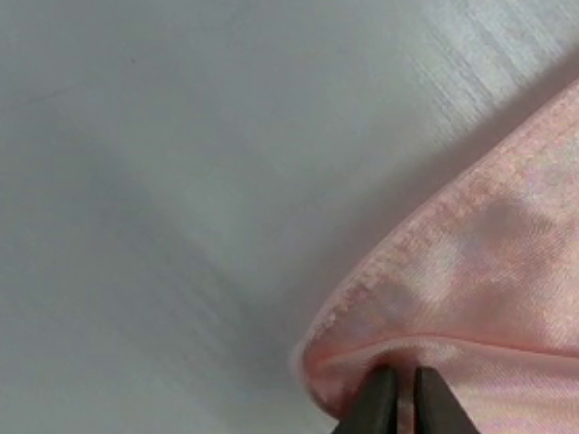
The image puts point (48, 298) at a depth of 151 mm.
Measured in 3D, the distance from point (282, 5) to point (207, 422) is 76 mm.
From the lens, point (482, 280) is about 142 mm away.
